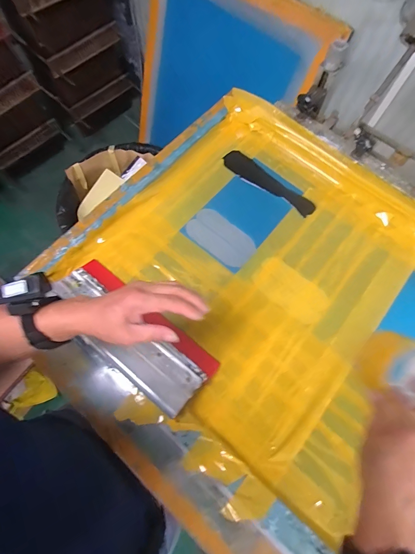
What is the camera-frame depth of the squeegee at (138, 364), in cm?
56.2
